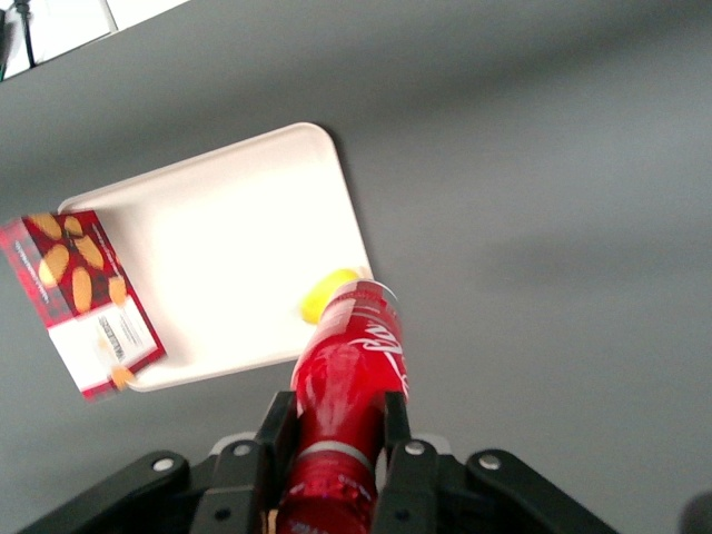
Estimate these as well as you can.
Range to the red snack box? 46.3 cm
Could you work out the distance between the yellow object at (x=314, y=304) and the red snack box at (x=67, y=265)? 27.2 cm
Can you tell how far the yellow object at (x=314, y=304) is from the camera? 47.8 cm
